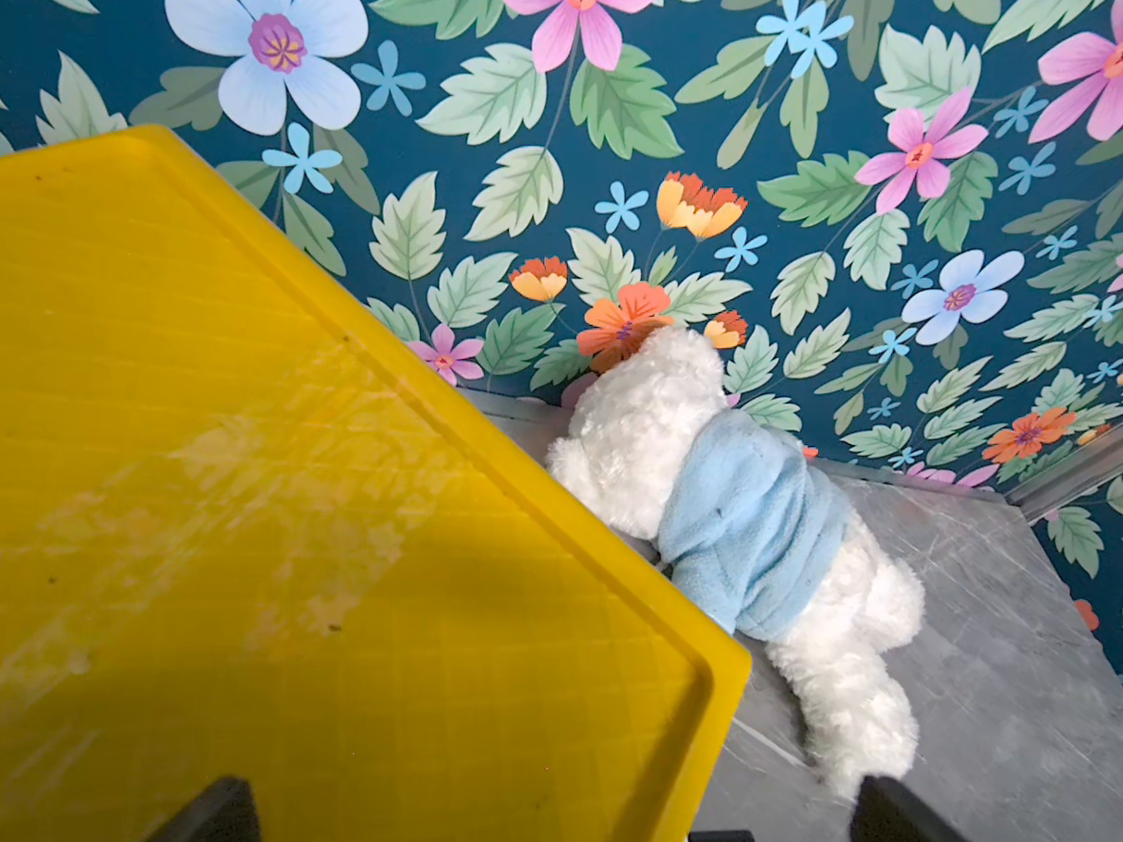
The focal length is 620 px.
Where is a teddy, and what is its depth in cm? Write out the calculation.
Location: (680, 471)
Edges: (602, 376), (916, 730)
Apparent size = sqrt((916 - 602)^2 + (730 - 376)^2) = 473 px
True size: about 28.8 cm
Distance = focal length * true size / apparent size = 620 * 28.8 / 473 = 37.8 cm
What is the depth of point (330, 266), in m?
0.391
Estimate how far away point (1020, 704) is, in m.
0.528
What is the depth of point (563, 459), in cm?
39.6
